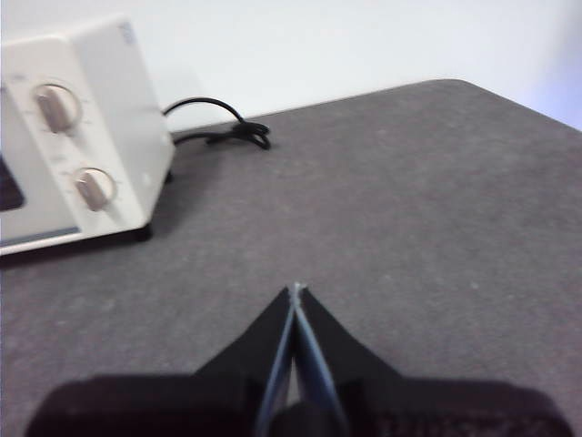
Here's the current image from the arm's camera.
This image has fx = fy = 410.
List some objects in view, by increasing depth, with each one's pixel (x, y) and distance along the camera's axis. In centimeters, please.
white toaster oven: [86, 149], 36.1 cm
black power cord: [255, 133], 60.6 cm

